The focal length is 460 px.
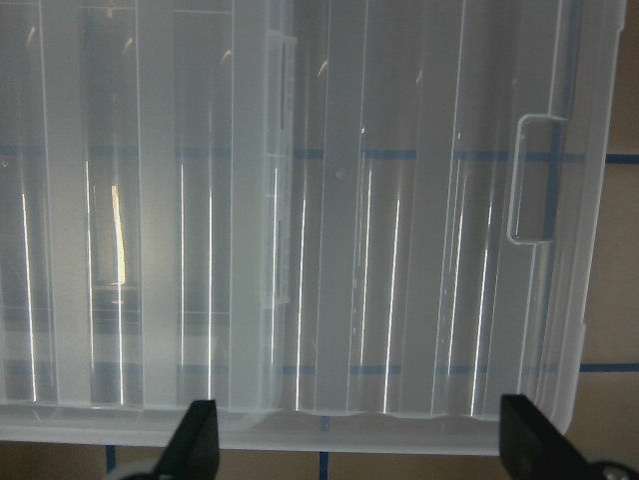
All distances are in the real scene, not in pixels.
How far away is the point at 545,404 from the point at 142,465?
44.0cm

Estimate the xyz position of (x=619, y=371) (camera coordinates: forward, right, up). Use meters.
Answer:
(0.546, 0.350, -0.160)

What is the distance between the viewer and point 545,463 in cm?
11.6

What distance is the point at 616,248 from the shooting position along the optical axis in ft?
1.71

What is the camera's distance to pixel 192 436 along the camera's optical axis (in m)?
0.12

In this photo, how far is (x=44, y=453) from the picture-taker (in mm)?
527

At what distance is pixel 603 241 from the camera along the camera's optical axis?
20.43 inches

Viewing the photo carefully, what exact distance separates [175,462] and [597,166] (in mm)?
316

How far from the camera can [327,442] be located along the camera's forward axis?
0.35 metres

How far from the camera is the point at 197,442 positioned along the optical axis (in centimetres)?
12.1

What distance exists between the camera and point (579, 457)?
11.1 cm

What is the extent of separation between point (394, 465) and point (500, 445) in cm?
44.8

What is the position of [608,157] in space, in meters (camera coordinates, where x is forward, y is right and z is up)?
(0.504, 0.310, 0.087)

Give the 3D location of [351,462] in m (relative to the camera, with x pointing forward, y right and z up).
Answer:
(0.544, 0.031, -0.266)

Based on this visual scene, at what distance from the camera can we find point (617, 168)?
507 millimetres
